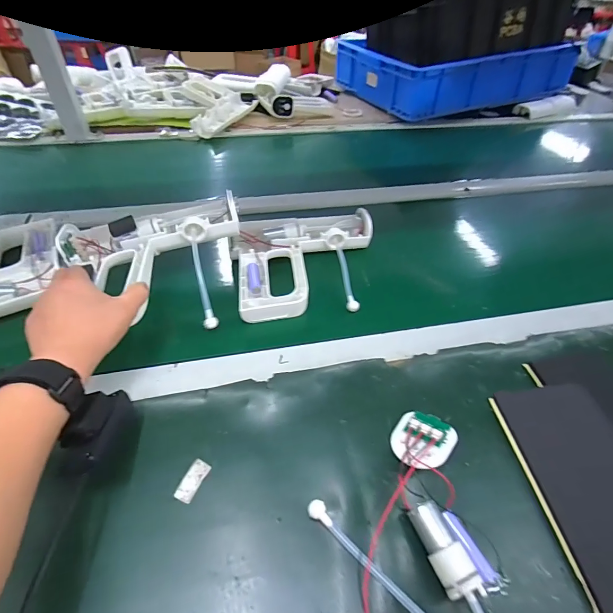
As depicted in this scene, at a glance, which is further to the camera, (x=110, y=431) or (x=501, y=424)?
(x=501, y=424)

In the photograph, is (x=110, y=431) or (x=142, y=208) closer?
(x=110, y=431)

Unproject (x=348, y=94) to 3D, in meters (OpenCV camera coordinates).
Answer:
(0.127, -0.648, 1.107)

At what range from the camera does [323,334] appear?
47.6cm

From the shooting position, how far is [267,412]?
35.2 centimetres

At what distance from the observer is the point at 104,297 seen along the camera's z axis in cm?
33.3

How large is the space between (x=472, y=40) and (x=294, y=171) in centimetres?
53.8

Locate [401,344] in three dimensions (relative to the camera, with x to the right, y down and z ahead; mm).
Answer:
(110, 44, 420)

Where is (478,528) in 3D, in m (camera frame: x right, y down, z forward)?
(0.141, 0.183, 0.299)

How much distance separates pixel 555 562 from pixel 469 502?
6.9 cm

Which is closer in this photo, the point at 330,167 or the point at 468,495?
the point at 468,495

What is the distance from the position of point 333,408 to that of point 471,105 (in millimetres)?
969

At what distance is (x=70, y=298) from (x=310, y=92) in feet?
3.151

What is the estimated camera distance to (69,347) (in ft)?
0.943

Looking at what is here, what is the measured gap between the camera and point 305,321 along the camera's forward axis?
1.555 ft

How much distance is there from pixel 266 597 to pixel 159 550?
0.289 feet

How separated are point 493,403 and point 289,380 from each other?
213mm

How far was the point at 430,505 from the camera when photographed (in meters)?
0.288

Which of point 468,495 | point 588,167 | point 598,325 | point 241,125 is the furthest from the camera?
point 588,167

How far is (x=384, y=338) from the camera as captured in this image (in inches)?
16.97

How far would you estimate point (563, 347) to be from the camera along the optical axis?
425 mm

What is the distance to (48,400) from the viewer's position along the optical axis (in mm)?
258

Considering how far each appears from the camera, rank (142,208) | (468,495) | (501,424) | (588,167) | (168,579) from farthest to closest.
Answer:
(588,167), (142,208), (501,424), (468,495), (168,579)
